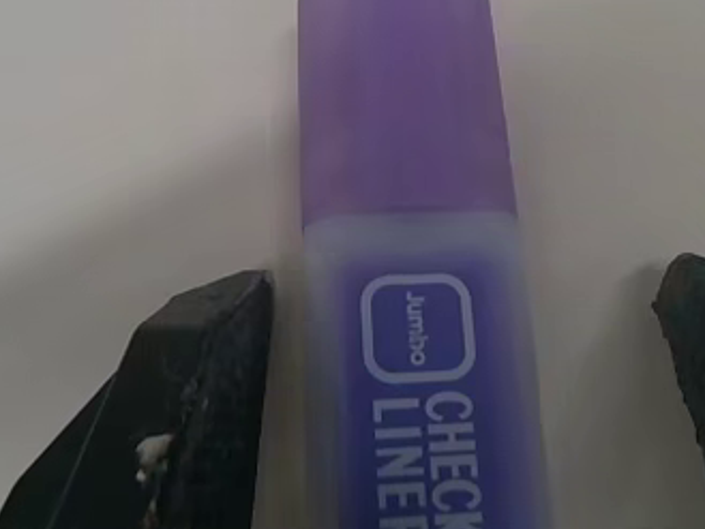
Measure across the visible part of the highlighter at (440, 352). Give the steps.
True span ≈ 2.5 cm
Endpoints: (306, 357), (535, 349)
Span in pixels = √((535 - 306)² + (357 - 349)²) = 229 px
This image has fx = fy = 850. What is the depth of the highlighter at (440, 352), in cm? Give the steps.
Depth = focal length · true span / span in pixels = 850 · 2.5 / 229 = 9.3 cm
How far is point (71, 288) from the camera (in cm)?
10.7
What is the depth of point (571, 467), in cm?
9.9
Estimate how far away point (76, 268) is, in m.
0.108
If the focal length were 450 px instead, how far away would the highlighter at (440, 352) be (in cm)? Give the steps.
Depth = focal length · true span / span in pixels = 450 · 2.5 / 229 = 4.9 cm
